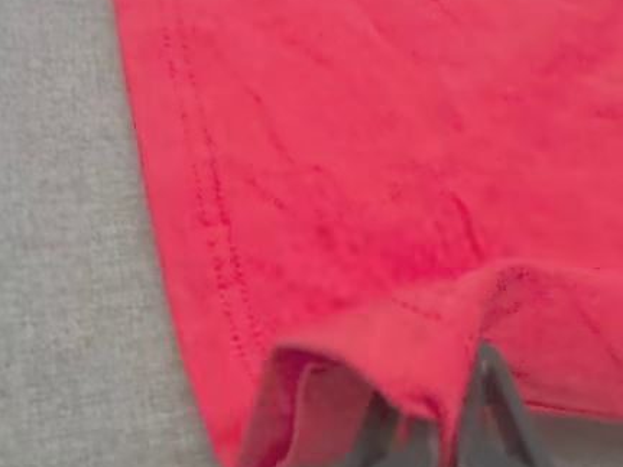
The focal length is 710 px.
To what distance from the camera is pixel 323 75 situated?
0.208 meters

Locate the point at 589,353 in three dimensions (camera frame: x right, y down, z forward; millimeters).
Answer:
(57, 25, 140)

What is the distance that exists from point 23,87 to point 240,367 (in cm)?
9.4

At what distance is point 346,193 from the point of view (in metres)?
0.186

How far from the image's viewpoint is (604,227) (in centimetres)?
19.1

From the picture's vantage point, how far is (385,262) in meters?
0.177

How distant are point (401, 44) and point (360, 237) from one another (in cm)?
7.2

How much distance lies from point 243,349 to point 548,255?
0.268 feet

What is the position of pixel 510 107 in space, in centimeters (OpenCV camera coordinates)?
(5.9, -3.8, 20.9)

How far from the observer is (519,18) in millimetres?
231

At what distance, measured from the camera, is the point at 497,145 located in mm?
201

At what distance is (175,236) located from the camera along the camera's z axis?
0.575ft

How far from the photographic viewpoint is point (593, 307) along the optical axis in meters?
0.141

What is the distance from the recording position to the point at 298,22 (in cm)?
21.8

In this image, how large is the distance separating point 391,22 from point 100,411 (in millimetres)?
139

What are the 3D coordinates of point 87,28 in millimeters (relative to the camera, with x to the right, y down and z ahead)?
(-59, -55, 211)
